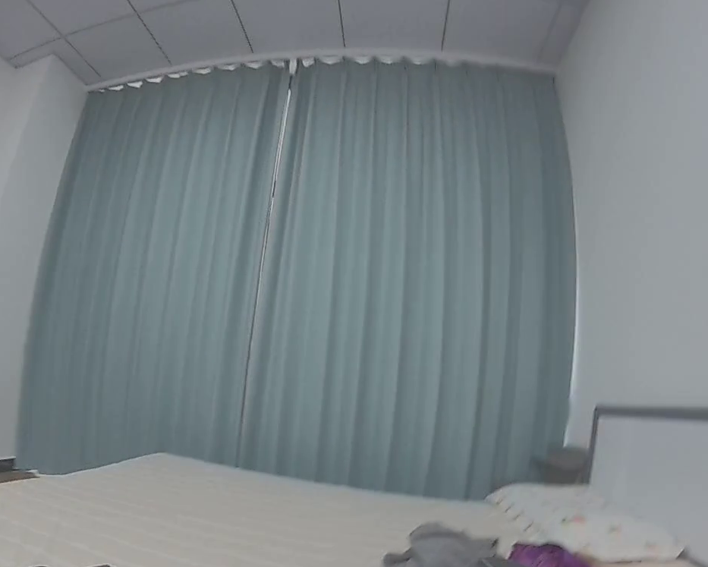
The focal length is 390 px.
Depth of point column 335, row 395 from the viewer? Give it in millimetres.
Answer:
1913 mm
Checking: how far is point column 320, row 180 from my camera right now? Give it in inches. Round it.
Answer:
88 in
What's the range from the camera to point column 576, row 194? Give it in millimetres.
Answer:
2116 mm
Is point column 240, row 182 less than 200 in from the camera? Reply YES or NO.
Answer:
YES
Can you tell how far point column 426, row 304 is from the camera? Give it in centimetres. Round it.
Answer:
202 cm
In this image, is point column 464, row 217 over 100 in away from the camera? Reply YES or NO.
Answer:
NO
